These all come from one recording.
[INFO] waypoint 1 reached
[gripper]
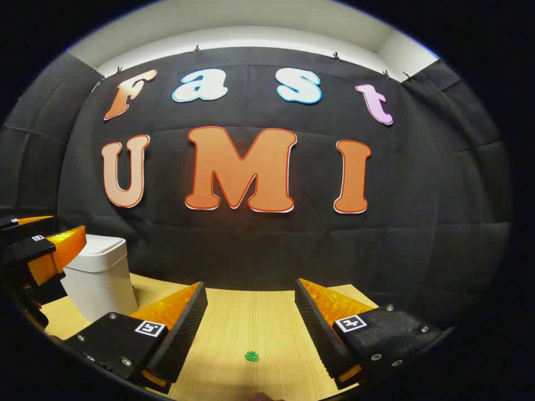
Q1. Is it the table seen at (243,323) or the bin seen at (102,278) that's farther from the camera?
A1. I'd go with the table.

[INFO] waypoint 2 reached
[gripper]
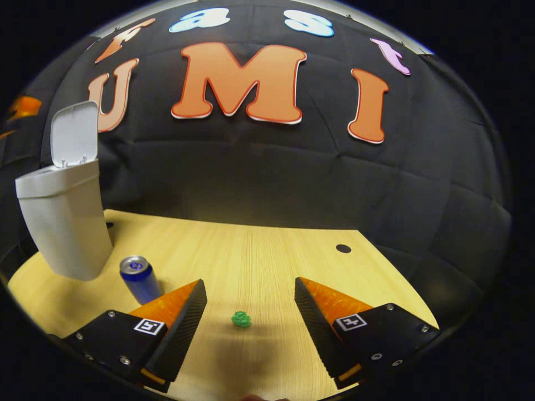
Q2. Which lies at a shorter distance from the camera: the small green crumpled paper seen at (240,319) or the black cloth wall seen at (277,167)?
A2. Going with the small green crumpled paper.

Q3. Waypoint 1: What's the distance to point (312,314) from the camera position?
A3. Somewhere near 9.1 cm.

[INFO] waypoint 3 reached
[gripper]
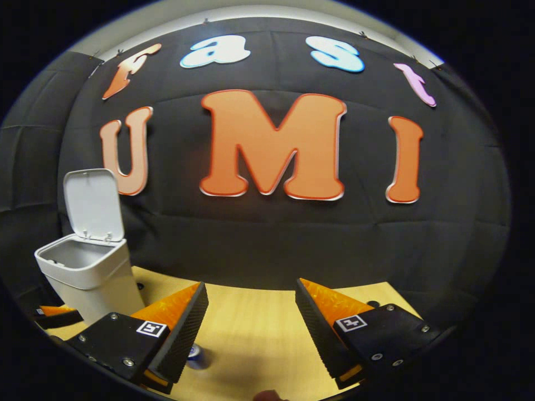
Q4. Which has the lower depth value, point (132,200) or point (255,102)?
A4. Point (255,102) is nearer.

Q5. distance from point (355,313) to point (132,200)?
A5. The distance is about 62.0 cm.

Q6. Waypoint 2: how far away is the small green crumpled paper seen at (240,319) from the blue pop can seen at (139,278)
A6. I'd say 18.1 cm.

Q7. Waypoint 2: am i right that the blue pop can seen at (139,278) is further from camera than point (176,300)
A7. Yes

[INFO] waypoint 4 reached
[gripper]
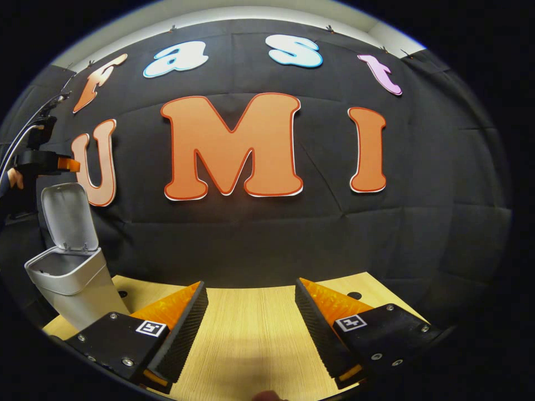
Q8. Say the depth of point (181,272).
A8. Looks like 49.3 cm.

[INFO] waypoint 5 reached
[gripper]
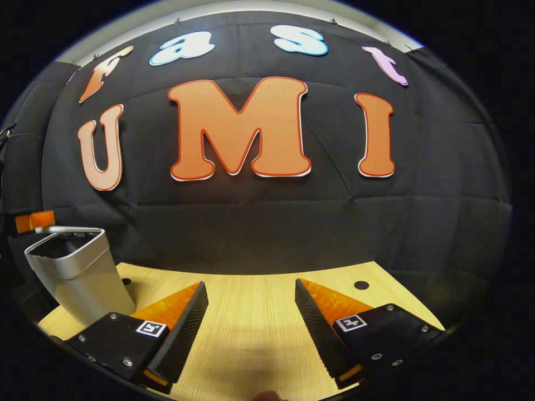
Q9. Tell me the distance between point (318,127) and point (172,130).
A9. 37.4 cm or so.

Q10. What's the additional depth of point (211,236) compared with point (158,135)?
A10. Depth difference is 10.6 cm.

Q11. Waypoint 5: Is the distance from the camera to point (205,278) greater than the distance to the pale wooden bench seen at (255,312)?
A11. Yes

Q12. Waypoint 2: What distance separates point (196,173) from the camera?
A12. Point (196,173) sits about 48.9 cm away.

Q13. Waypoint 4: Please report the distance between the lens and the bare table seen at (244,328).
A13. It's about 35.2 cm away.

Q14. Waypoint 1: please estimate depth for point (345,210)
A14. Looks like 57.6 cm.

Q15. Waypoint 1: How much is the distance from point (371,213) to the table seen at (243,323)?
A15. About 60.4 cm, straight-line.

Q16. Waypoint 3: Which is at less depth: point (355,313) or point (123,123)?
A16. Point (355,313) is closer.

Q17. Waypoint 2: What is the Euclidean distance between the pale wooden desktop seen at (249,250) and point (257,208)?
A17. approx 16.0 cm

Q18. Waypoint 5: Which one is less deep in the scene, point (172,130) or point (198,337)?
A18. I'd say point (198,337).

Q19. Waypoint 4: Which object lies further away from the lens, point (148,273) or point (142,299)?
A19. Point (148,273) is further away.

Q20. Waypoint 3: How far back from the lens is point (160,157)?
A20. Looks like 41.8 cm.

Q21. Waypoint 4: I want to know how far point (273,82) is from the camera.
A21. 37.6 cm.

